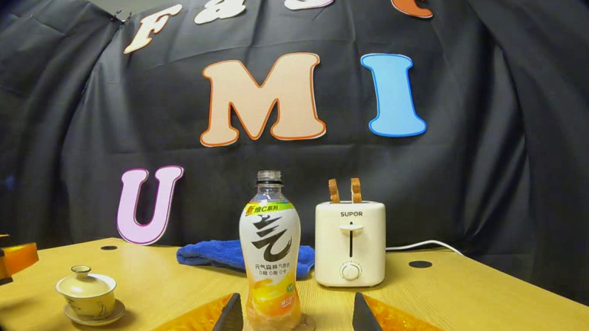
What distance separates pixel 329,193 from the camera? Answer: Measured from the camera, pixel 329,193 is 75.1 cm away.
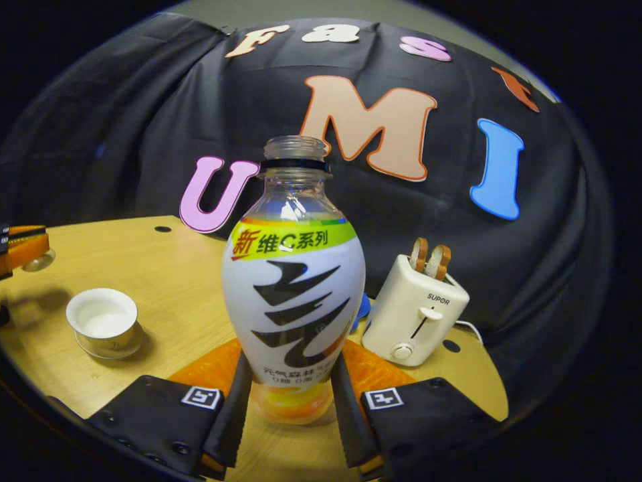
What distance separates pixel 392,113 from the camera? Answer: Measured from the camera, pixel 392,113 is 50.6 cm away.
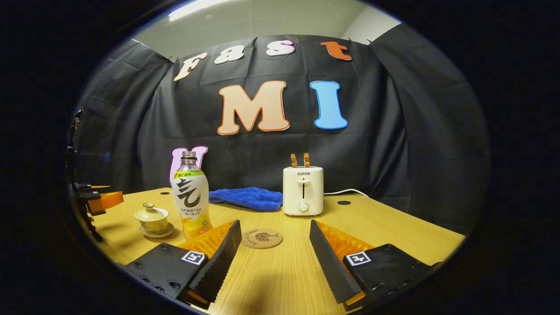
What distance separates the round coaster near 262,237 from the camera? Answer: Measured from the camera, the round coaster near 262,237 is 27.6 cm away.
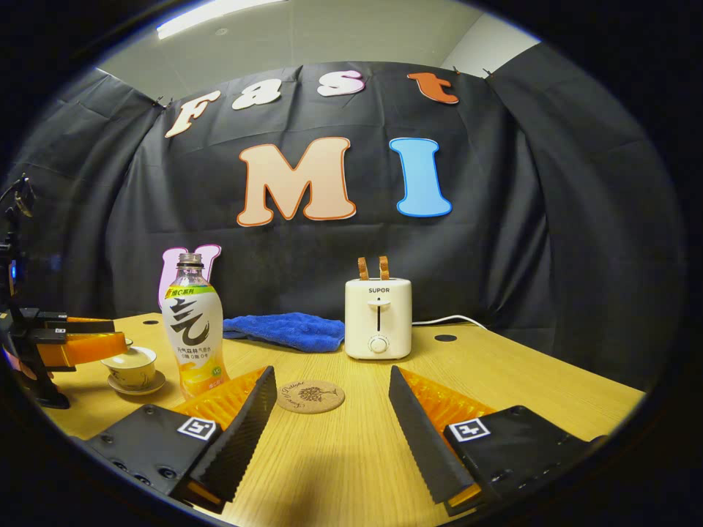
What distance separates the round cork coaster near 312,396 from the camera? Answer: Measured from the camera, the round cork coaster near 312,396 is 27.2 cm away.
